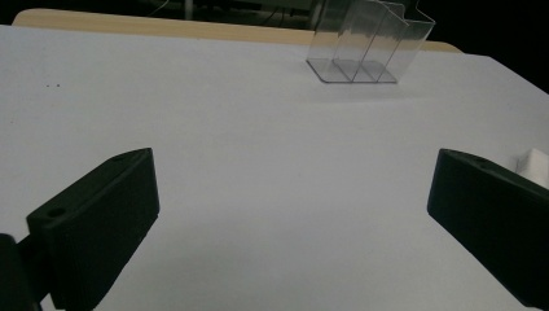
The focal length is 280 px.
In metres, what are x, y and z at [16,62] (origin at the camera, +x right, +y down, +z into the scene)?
(-0.227, -0.081, 0.246)

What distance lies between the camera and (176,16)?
1673mm

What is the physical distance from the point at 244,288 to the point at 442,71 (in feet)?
1.585

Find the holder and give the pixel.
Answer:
[361,44]

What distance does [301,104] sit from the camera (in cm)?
30.6

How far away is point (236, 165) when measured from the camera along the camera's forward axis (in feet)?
0.742

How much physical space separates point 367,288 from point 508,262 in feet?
0.423

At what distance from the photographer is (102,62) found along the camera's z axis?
27.5cm

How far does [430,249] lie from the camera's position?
0.705ft

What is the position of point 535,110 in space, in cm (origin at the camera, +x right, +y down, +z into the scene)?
(42.4, -7.1, 45.0)

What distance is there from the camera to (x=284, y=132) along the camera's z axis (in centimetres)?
26.8

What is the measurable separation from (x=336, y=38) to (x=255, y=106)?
13.6 centimetres

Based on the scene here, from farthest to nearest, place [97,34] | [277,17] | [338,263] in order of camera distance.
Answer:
[277,17], [97,34], [338,263]

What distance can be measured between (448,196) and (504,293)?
18.8 cm

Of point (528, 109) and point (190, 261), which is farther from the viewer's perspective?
point (528, 109)

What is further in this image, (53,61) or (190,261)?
(53,61)

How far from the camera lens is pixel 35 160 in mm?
187

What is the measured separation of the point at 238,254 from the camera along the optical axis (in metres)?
0.177
